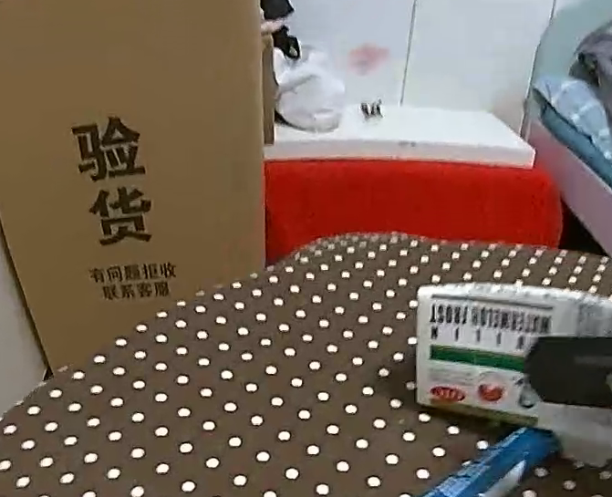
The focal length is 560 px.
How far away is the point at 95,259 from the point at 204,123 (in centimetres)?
30.5

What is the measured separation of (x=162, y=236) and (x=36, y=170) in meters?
0.243

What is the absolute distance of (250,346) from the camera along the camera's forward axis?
0.226 meters

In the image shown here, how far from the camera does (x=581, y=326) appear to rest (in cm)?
15.5

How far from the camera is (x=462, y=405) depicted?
18.6 cm

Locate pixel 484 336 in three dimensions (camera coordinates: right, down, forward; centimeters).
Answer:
(5.8, 2.7, 17.4)

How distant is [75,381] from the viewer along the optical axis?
0.677 feet

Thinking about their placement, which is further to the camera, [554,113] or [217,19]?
[554,113]

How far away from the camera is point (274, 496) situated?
166 mm

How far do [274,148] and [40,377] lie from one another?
2.327 ft

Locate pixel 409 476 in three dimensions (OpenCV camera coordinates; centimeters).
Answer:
(3.5, 7.5, 17.3)

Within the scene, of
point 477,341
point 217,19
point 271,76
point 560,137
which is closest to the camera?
point 477,341

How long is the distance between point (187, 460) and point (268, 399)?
3.9 cm

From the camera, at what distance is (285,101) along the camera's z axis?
131.5 centimetres

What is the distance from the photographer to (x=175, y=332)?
0.760 feet

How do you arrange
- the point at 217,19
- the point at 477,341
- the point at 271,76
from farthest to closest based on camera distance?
the point at 271,76 > the point at 217,19 > the point at 477,341

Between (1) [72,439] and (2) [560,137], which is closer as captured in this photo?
(1) [72,439]

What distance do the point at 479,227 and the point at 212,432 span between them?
4.210ft

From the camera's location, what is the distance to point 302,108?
51.86 inches

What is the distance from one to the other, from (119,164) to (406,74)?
37.48 inches

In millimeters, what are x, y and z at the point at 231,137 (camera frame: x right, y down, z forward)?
(-114, -175, 855)

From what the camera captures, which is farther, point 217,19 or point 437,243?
point 217,19

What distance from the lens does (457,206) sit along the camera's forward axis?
1.341 meters
